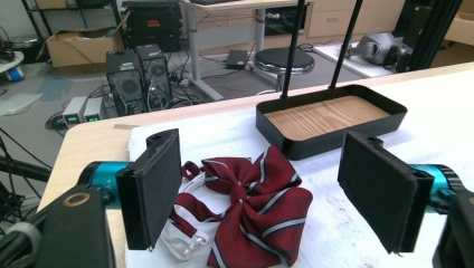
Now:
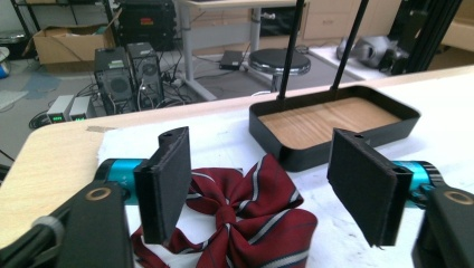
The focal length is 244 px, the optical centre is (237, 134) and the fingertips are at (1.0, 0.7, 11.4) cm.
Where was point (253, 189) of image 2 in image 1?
[260, 173]
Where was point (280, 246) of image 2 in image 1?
[281, 214]
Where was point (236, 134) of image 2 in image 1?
[245, 129]
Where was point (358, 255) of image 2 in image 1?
[346, 224]
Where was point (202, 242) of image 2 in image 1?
[221, 213]
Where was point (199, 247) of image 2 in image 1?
[219, 216]
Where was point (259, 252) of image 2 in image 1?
[266, 219]
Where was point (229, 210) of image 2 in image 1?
[241, 189]
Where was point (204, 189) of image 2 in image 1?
[219, 173]
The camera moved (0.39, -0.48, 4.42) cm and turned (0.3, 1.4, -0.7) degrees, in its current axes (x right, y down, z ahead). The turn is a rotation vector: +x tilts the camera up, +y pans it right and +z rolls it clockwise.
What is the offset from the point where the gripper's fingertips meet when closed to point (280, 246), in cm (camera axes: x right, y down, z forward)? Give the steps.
In image 1: (281, 214)
Lens distortion: small
Without the rotation = (281, 214) rotated by (-0.3, -1.4, 0.7) degrees = (274, 216)
Shift in y = 216 - 246 = -30 px
Pixels from centre = 216 - 134 = 82 px
Depth = (focal length · move down - pixels from centre · move ahead) / shift = (244 · (-0.48) - 82 · 4.42) / (-30) = (-117.12 - 362.44) / (-30) = -479.56 / (-30) = 16.0 cm
Right of the camera = (x - centre x) · depth / focal length = (280 - 237) · 16.0 / 244 = 2.8 cm
Down from the camera = (y - centre y) · depth / focal length = (246 - 134) · 16.0 / 244 = 7.3 cm
Offset = (right, down, depth) - fingertips = (2.8, 7.3, 16.0) - (1.0, 0.7, 11.4) = (1.8, 6.6, 4.6) cm
Between the fingers? no
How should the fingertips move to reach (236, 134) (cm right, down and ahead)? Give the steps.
In image 1: (245, 129)
Lens distortion: small
Without the rotation = (245, 129) rotated by (-0.3, -1.4, 0.7) degrees = (239, 130)
Shift in y = 130 - 134 = -4 px, too small to triangulate
Estimated depth ≈ 29.8 cm
Right of the camera = (x - centre x) · depth / focal length = (236 - 237) · 29.8 / 244 = -0.1 cm
Down from the camera = (y - centre y) · depth / focal length = (134 - 134) · 29.8 / 244 = 0.0 cm
Offset = (right, down, depth) - fingertips = (-0.1, 0.0, 29.8) - (1.0, 0.7, 11.4) = (-1.1, -0.7, 18.4) cm
Between the fingers? no
